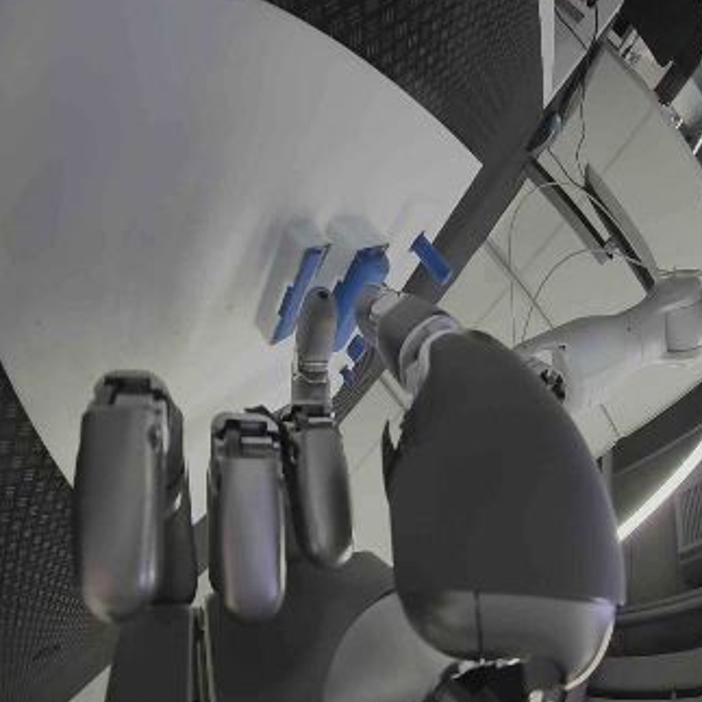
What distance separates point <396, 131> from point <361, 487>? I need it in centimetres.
153.9 centimetres
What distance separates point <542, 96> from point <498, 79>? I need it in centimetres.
25.0 centimetres
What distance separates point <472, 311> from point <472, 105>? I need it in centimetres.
148.8 centimetres
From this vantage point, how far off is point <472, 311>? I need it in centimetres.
155.3 centimetres
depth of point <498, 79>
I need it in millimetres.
185 millimetres
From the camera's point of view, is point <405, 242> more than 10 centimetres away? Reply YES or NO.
YES
